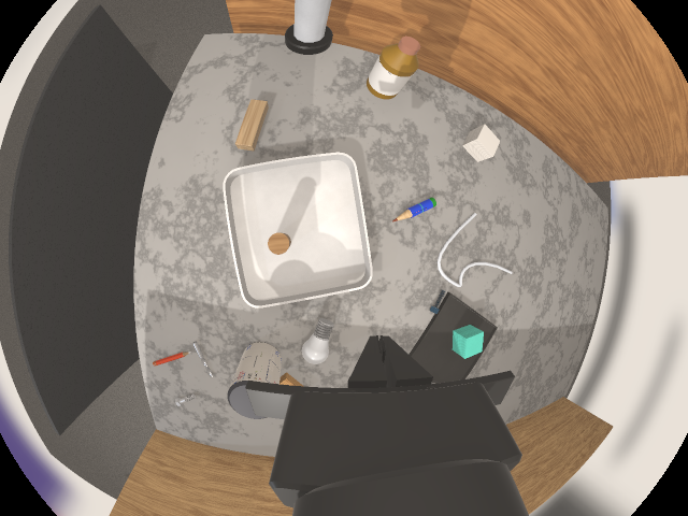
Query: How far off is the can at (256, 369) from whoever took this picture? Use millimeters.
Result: Estimated at 276 mm.
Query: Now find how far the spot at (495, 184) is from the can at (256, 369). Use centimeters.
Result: Around 54.6 cm, point to point.
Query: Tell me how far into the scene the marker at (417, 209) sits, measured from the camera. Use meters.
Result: Close to 0.373 m.
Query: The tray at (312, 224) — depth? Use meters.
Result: Roughly 0.358 m.
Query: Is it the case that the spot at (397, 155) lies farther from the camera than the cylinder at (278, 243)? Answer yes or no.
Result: yes
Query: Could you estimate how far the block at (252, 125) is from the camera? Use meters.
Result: Estimated at 0.305 m.
